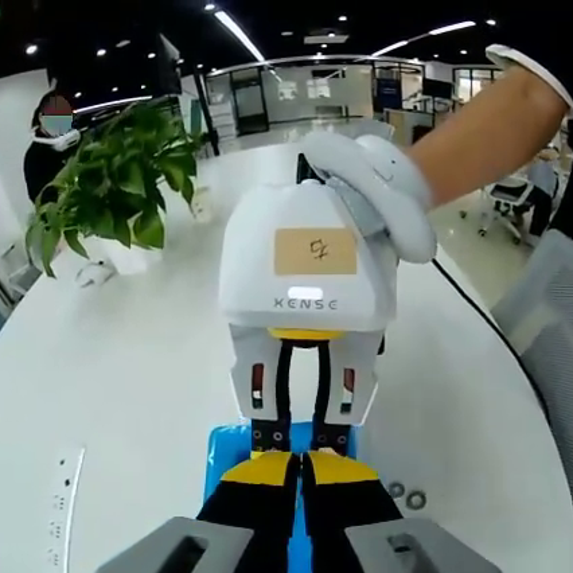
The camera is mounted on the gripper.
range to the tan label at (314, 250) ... 0.086 metres
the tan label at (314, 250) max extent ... 0.025 metres
